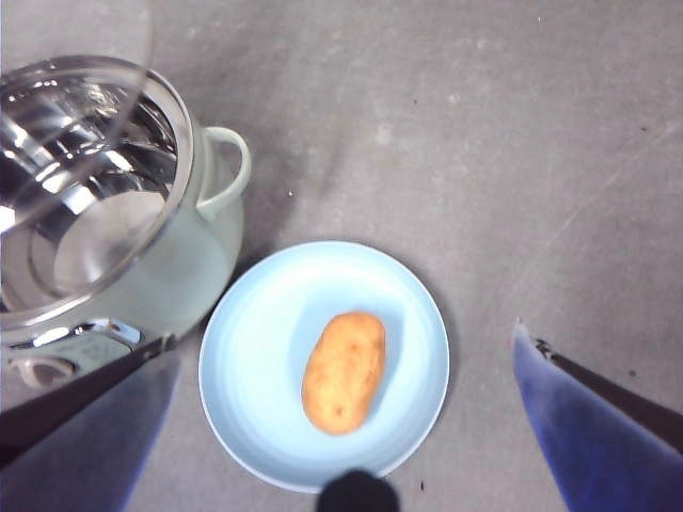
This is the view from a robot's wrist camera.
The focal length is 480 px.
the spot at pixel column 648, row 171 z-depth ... 45 cm
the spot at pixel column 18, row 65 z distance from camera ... 60 cm
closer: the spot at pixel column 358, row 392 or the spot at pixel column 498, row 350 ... The spot at pixel column 358, row 392
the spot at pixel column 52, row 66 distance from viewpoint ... 39 cm
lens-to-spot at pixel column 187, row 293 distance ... 37 cm
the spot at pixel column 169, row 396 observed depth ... 12 cm
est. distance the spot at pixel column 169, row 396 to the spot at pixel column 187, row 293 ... 26 cm
